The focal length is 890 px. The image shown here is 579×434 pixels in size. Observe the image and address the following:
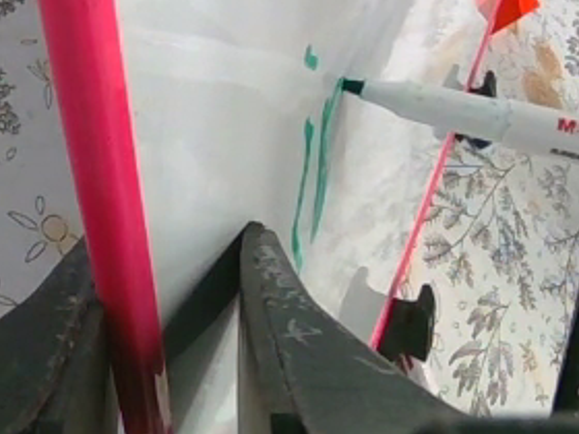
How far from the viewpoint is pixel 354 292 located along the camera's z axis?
0.848 ft

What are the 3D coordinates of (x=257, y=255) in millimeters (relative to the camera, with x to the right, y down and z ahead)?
(-5, 5, 128)

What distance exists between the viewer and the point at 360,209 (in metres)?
0.23

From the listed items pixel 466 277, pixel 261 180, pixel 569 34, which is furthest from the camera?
pixel 569 34

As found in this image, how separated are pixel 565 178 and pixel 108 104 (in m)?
0.49

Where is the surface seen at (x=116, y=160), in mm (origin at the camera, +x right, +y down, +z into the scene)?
(-18, -6, 92)

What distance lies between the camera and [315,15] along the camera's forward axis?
15.2 centimetres

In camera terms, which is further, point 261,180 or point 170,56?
point 261,180

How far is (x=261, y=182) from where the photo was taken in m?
0.14

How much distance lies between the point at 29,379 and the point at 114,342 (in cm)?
2.8

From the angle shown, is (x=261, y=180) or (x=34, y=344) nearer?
(x=34, y=344)

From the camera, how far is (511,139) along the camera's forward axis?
7.29 inches

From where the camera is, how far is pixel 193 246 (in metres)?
0.12

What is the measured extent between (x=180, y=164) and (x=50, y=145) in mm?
201

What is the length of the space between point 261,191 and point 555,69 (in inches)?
19.52

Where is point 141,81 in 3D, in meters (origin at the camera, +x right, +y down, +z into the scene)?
(-0.016, -0.014, 0.093)

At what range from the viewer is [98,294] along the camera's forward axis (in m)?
0.11

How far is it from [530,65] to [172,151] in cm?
50.6

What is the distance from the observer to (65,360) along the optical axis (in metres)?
0.09

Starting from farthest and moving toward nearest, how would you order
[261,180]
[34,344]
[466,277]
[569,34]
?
1. [569,34]
2. [466,277]
3. [261,180]
4. [34,344]

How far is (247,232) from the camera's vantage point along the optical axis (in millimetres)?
140

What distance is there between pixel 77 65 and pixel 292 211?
90 mm
